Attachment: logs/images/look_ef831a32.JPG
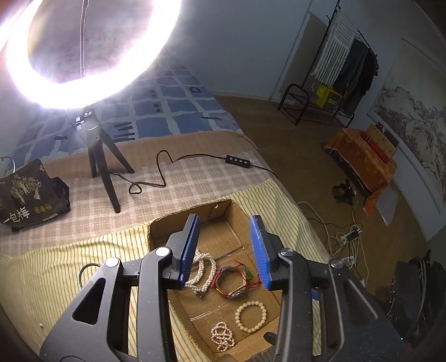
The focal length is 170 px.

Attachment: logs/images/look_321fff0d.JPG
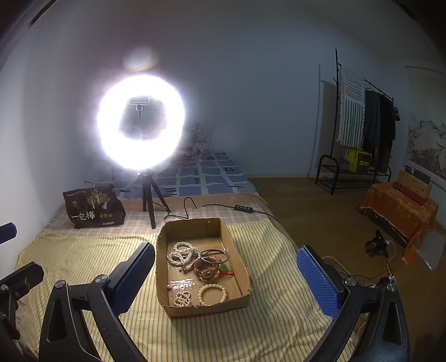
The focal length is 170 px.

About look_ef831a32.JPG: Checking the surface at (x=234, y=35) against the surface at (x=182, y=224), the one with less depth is the surface at (x=182, y=224).
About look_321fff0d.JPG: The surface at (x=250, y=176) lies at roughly 200 cm from the camera.
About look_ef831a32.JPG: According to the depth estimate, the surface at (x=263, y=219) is 37 cm from the camera.
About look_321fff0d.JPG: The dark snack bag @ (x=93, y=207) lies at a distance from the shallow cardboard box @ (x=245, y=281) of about 55 cm.
